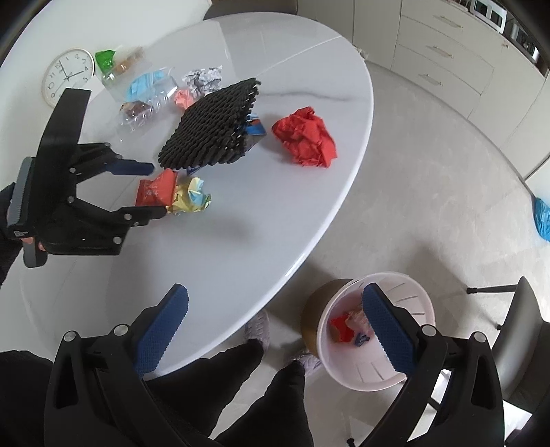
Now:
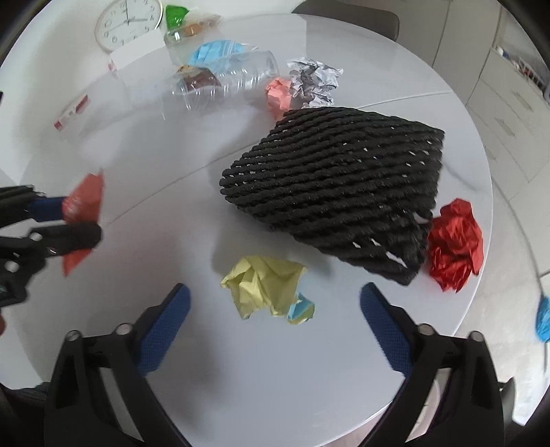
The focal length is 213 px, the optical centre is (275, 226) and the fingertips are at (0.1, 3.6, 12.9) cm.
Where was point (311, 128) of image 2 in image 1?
[194, 113]
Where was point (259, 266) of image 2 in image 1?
[178, 190]
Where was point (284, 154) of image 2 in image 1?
[180, 132]
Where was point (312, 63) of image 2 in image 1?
[197, 72]
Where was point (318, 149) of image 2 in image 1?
[195, 121]
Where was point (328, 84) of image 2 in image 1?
[212, 80]
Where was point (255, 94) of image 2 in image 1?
[172, 105]
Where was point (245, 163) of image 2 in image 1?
[167, 145]
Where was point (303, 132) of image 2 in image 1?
[190, 117]
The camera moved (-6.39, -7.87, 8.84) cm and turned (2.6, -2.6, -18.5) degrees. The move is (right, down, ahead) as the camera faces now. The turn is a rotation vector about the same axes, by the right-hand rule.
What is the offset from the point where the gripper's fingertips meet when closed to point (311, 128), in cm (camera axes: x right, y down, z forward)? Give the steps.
Match in image 1: (194, 113)
Lens distortion: too large to triangulate
Depth by eye ≈ 12.8 cm
Right of the camera ≈ 2.4 cm
Down from the camera ≈ -6.4 cm
From the fingertips = (right, down, depth) − fingertips = (2.4, -6.4, 12.8) − (0.1, 3.6, 12.9) = (2.3, -10.0, -0.1) cm
Between the fingers? no
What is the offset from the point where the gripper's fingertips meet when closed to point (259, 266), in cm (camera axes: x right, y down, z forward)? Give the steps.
Match in image 1: (178, 190)
Lens distortion: too large to triangulate
Depth by eye ≈ 11.9 cm
Right of the camera = (x − centre x) × depth / focal length = (259 − 275) × 11.9 / 213 = -0.9 cm
Down from the camera = (y − centre y) × depth / focal length = (266 − 226) × 11.9 / 213 = 2.2 cm
From the fingertips = (right, down, depth) − fingertips = (-0.9, 2.2, 11.9) − (0.1, 3.6, 12.9) = (-1.0, -1.4, -1.0) cm
Between the fingers? maybe
